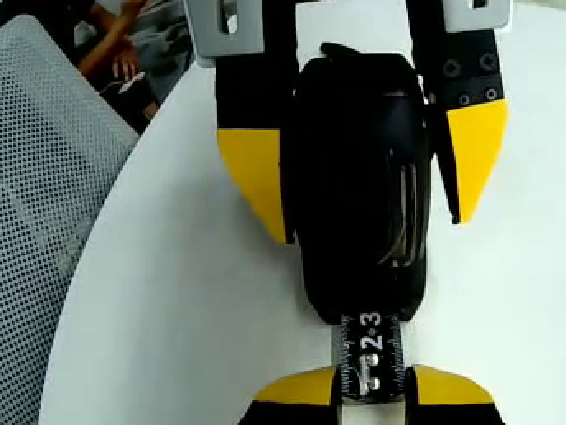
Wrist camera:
Input: I need to know which is nearer the camera, the spot at pixel (163, 122) or the case at (359, 190).
Output: case at (359, 190)
Input: Range to the blade at (372, 345) (cm)? Roughly is fine. Number only.
Output: 12
Input: What is the distance between the camera and the spot at pixel (417, 134) (cm)? Roughly is fine. Number only.
Output: 9
Input: Can you tell how far the spot at pixel (275, 191) is from the camera (cm)? Roughly is fine. Number only.
Output: 12
Input: The spot at pixel (305, 346): more than 30 cm from the lens or not?
Output: No
Input: What's the camera's distance to the spot at pixel (209, 417) (cm)? Roughly is fine. Number only.
Output: 13
Input: what depth is the spot at pixel (400, 373) at
In cm, please. Roughly is fine. Number only.
Output: 11
Input: Check whether the distance from the camera to the spot at pixel (505, 223) is below 6.7 cm.
Output: No
